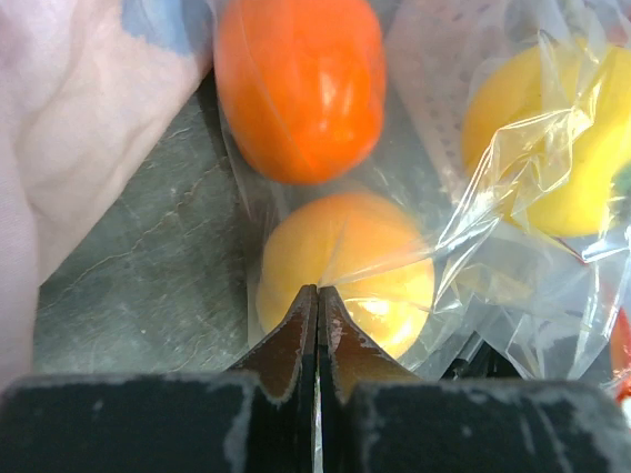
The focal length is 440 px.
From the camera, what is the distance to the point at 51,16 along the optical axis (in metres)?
0.105

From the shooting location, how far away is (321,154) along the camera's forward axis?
16.3 cm

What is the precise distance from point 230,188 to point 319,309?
9.4 cm

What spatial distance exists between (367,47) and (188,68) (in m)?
0.068

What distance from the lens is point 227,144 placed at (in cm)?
19.3

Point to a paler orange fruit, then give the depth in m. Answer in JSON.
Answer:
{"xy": [346, 265], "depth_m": 0.159}

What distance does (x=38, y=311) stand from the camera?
0.442 feet

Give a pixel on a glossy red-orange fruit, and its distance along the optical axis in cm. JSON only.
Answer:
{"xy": [301, 72], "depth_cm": 15.0}

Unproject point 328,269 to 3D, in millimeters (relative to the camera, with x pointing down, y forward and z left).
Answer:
(12, 159, -5)

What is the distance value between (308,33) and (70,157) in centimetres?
8.7

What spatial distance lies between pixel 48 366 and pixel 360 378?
4.44 inches

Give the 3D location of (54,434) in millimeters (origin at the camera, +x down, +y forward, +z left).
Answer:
(14, 31, 19)

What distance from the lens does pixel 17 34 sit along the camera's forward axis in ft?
0.329

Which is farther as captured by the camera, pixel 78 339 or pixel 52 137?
pixel 78 339

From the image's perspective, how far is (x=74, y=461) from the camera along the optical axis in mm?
30

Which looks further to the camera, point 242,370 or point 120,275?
point 120,275

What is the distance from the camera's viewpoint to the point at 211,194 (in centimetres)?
18.7

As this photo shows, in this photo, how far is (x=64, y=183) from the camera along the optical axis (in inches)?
4.96

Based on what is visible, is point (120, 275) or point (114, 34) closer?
point (114, 34)
